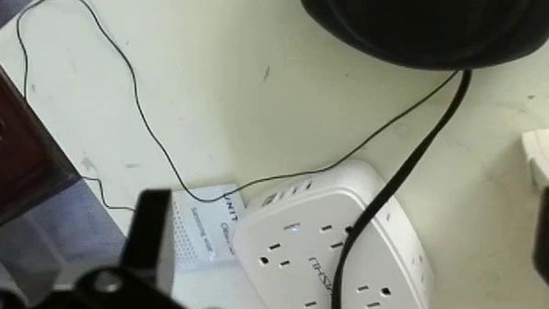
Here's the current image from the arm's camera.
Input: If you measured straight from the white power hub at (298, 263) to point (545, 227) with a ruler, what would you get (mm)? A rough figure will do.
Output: 269 mm
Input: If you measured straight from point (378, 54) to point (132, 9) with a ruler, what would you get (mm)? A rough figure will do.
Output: 171 mm
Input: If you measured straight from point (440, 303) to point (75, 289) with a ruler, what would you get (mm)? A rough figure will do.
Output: 375 mm
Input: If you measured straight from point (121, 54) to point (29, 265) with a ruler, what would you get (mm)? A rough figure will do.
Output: 1301 mm
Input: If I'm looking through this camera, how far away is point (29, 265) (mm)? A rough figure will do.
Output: 1606 mm
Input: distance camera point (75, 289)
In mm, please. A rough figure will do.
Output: 113 mm
